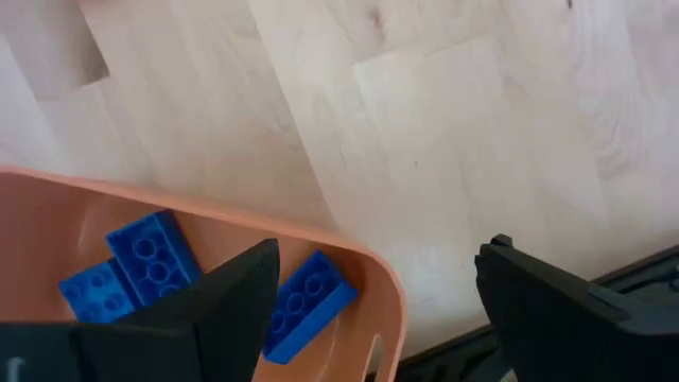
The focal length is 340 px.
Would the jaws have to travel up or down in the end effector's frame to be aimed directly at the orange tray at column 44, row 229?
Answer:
down
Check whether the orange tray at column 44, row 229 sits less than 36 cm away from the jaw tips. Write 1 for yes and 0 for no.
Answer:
1
